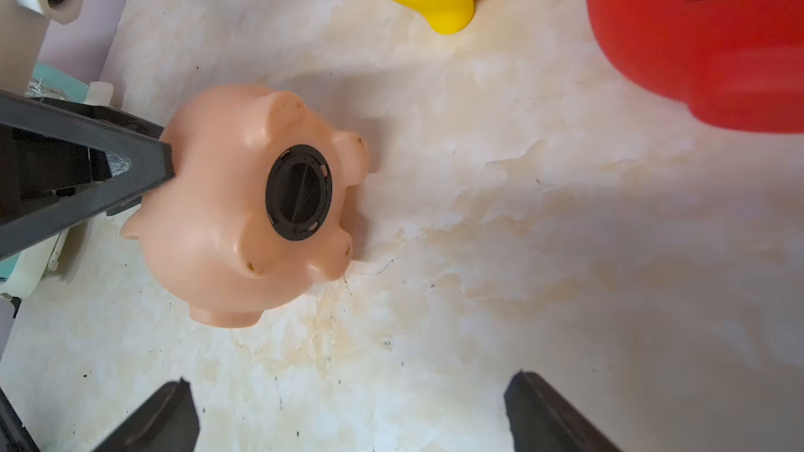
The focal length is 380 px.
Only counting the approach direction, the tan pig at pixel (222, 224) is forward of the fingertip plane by 7.3 centimeters.
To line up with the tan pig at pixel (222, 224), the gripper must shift left.
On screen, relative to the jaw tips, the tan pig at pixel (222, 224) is higher.
